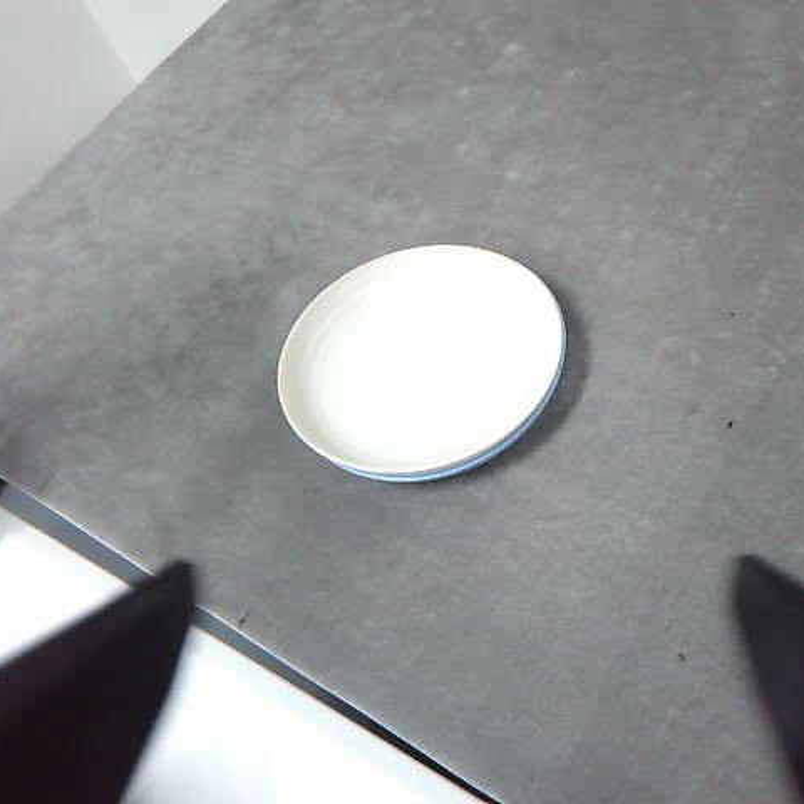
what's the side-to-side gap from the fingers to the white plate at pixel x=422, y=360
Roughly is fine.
Left by 0.03 m.
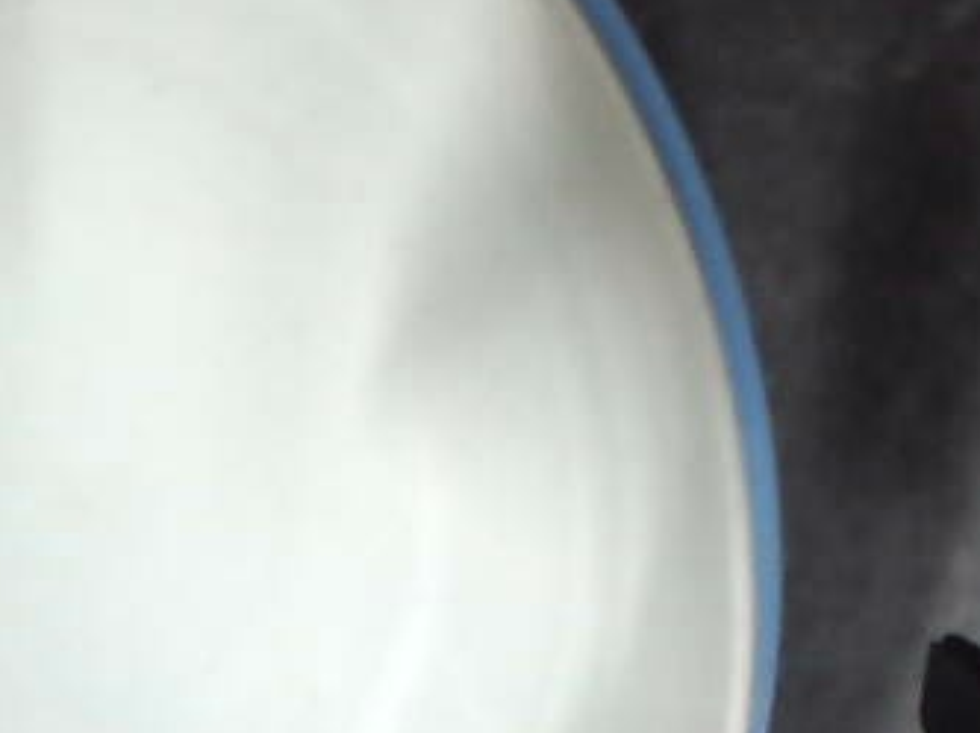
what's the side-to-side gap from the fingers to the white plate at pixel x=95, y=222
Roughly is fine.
Left by 0.05 m.
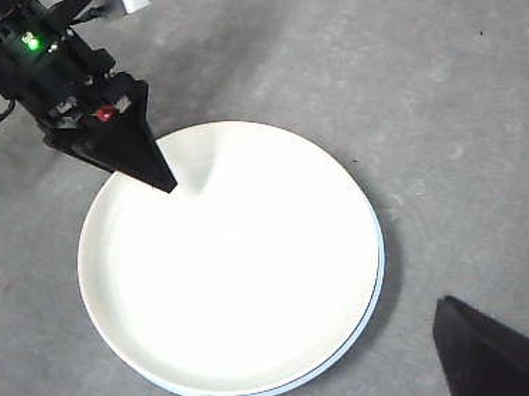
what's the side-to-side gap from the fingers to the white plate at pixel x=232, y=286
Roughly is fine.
Right by 0.02 m.
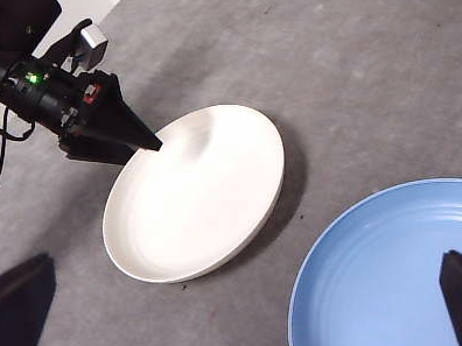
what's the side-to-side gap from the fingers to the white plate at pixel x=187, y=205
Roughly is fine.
Left by 0.06 m.
